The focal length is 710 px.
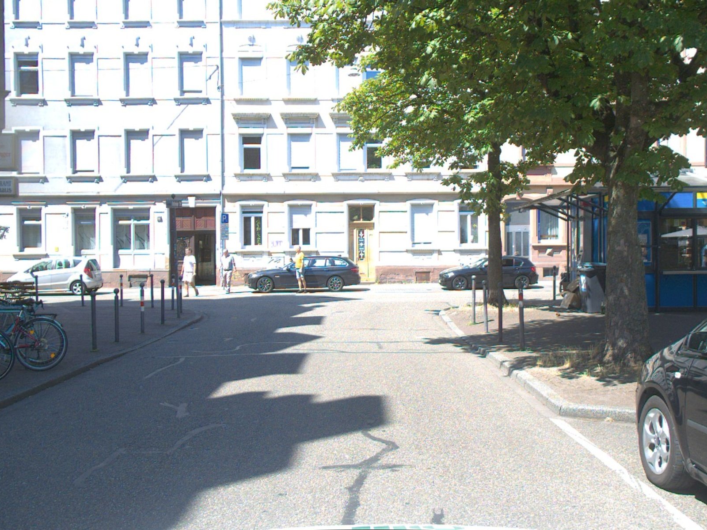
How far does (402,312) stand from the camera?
61.6 feet

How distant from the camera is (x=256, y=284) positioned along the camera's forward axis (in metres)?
30.3

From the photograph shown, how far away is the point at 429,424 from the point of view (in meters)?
6.83

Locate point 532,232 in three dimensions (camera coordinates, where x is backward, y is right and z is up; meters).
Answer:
(-35.20, 8.90, 1.51)

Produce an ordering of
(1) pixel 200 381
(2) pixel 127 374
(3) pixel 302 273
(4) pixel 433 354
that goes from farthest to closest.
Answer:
(3) pixel 302 273
(4) pixel 433 354
(2) pixel 127 374
(1) pixel 200 381

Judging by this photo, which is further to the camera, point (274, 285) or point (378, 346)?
point (274, 285)

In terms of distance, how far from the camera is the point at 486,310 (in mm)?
16600

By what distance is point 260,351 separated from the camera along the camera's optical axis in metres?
11.9

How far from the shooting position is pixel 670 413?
490 cm

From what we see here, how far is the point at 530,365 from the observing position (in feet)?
30.9

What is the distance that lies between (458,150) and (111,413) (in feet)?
47.1

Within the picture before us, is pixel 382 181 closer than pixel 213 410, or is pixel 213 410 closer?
pixel 213 410

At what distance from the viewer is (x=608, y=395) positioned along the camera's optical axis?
7.56m

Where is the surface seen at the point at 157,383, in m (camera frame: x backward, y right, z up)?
(-9.22, -2.52, -1.45)

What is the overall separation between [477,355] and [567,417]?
13.5ft

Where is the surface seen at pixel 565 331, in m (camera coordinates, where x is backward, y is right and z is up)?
(-13.40, 4.01, -1.20)

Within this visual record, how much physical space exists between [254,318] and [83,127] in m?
21.3

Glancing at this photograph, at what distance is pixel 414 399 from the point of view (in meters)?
7.98

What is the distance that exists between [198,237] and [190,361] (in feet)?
105

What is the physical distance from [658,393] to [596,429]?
1319 mm

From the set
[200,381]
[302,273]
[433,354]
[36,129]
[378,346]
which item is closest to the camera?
[200,381]

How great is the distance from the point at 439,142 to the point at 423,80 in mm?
9821
